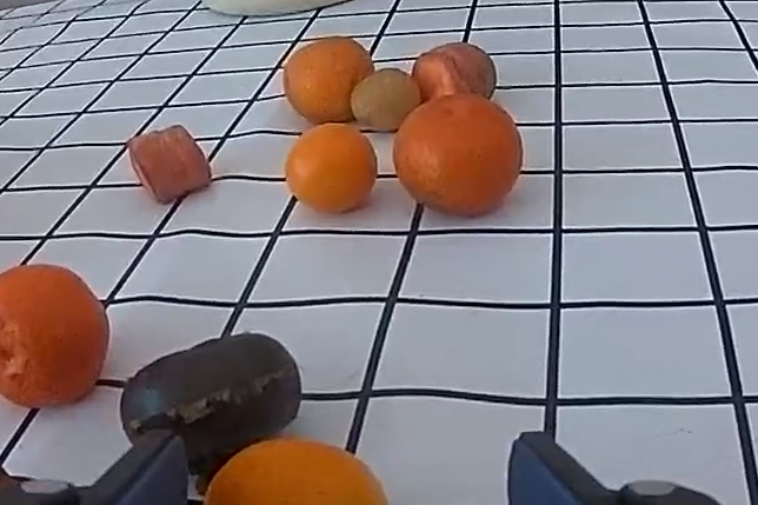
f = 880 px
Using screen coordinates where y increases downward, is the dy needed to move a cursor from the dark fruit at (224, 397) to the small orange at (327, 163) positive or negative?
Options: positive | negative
negative
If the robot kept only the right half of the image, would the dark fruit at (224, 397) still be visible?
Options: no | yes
no
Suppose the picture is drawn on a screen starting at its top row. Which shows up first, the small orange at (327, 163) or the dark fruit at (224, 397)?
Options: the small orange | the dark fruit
the small orange
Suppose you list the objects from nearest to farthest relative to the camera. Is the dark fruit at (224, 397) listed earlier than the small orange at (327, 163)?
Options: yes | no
yes
